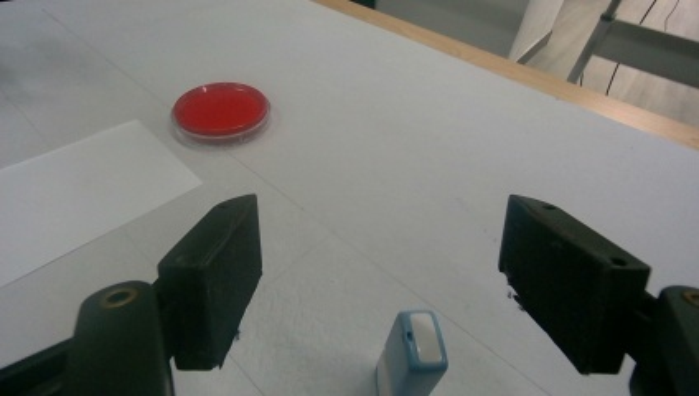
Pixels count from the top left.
Give me the range from the camera to the red dish at (221, 113). In cm, please.
Answer: 29 cm
How much depth separates the paper at (75, 198) from pixel (246, 88)? In cm, please.
Answer: 8 cm
Give the range difference of pixel (584, 164) relative to pixel (350, 339). In cm, please.
Answer: 11 cm
As seen in the photo, which lies farther from the camera: pixel (447, 60) or pixel (399, 185)?
Answer: pixel (447, 60)
Measure pixel (246, 88) to the red dish at (221, 113), straight line. In cm, please.
Answer: 4 cm
In three-dimensional space, how far apart are the paper at (75, 198) and pixel (447, 60)? In cm, please.
Answer: 39 cm
Is pixel (429, 76) farther from the camera than pixel (122, 89), or is it the other way around?
Answer: pixel (429, 76)
I'd like to know the distance between pixel (122, 89) and pixel (584, 164). In cm, please.
Answer: 42 cm
